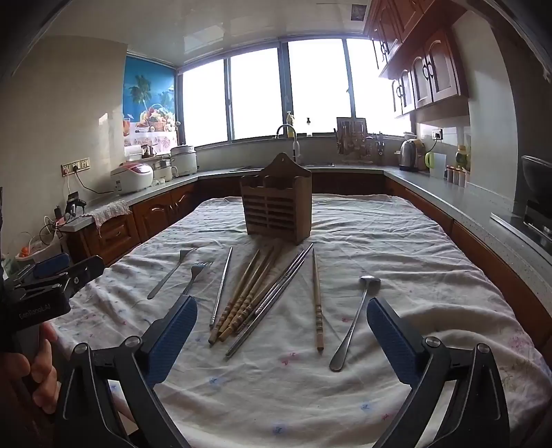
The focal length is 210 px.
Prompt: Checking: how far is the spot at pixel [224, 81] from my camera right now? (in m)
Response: 1.958 m

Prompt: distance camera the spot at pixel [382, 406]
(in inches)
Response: 4.7 in

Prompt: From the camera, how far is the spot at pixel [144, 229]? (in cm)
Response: 110.8 cm

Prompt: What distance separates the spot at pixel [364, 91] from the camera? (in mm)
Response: 1703 mm

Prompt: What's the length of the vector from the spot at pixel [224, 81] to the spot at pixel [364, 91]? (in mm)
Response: 1588 mm

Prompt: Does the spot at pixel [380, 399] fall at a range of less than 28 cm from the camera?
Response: yep

